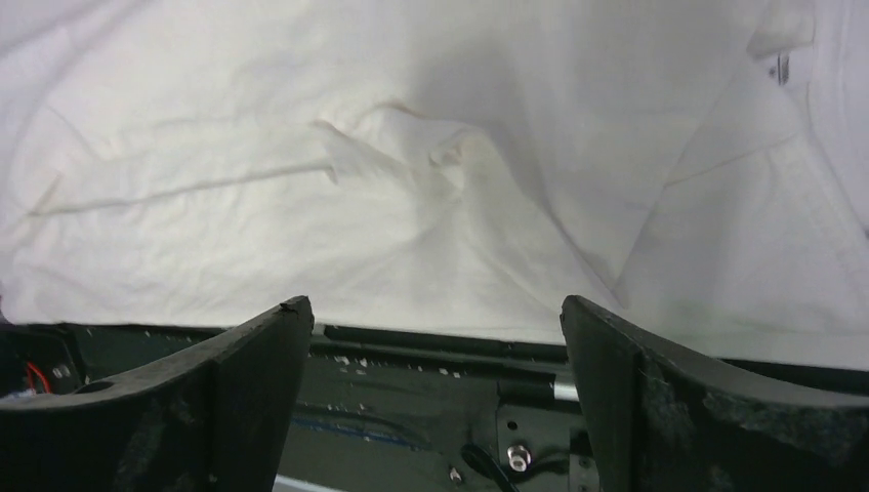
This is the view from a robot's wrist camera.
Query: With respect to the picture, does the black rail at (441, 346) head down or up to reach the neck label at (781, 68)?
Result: up
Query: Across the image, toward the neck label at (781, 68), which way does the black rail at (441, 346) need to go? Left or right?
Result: right
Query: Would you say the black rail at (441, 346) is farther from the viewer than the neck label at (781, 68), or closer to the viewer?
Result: farther
